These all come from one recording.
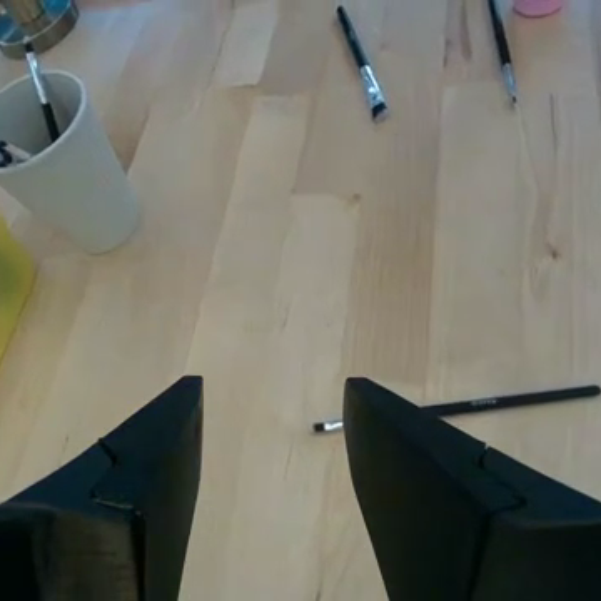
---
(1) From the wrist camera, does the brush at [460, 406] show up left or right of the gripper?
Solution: right
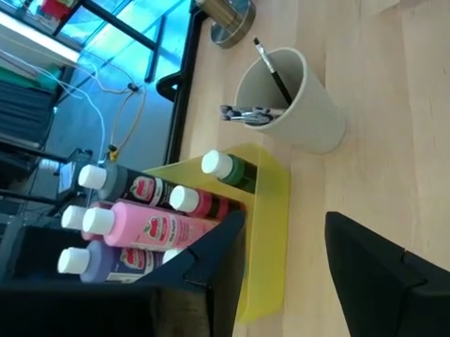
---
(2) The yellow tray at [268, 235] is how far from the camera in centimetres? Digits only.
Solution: 31.5
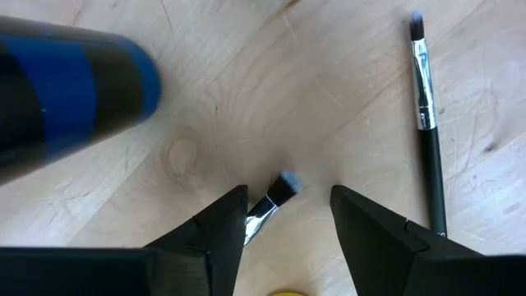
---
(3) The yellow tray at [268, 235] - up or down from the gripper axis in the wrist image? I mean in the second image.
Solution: down
